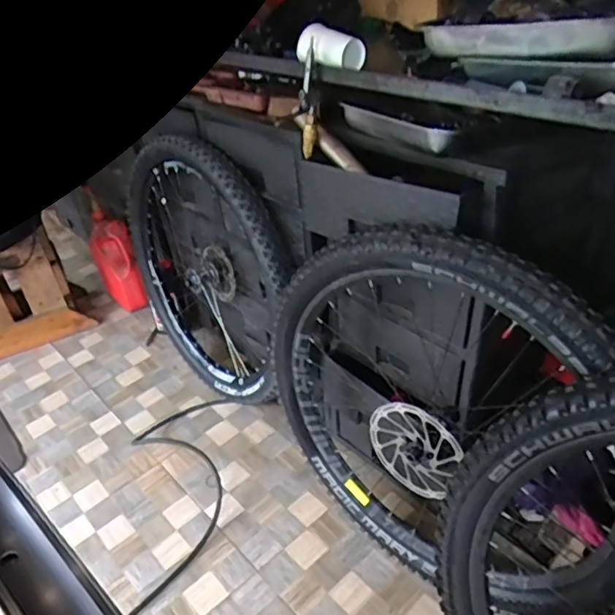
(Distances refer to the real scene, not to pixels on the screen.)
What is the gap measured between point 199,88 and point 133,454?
0.88 metres

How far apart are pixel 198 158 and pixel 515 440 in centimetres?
83.2

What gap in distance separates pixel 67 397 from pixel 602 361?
1416 millimetres

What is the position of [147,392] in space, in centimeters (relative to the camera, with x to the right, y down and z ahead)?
(-44.9, 23.9, 159.5)

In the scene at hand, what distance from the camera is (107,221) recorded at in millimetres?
1861

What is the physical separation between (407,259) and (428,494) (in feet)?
1.33

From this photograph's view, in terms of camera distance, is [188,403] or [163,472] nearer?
[163,472]

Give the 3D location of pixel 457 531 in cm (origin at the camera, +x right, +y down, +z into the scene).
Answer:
(20.7, 30.9, 78.1)

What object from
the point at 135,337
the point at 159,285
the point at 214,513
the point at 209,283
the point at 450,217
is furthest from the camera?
the point at 135,337

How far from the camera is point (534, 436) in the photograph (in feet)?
2.21

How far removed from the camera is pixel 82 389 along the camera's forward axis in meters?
1.64

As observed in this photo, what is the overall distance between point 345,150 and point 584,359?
48.4cm

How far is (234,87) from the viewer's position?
1147 millimetres

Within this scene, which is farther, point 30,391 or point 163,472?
point 30,391

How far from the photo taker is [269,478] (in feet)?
4.36

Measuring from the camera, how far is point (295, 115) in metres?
0.95

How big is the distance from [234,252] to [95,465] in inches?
25.08

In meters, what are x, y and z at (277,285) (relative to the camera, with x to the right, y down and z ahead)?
(-0.062, -0.046, 1.158)

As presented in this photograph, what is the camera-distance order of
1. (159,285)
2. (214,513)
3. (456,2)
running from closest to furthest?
(456,2), (214,513), (159,285)

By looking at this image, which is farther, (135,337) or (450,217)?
(135,337)

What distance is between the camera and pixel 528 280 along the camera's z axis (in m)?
0.69

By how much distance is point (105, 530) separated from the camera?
1.25m

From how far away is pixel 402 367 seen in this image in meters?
1.11
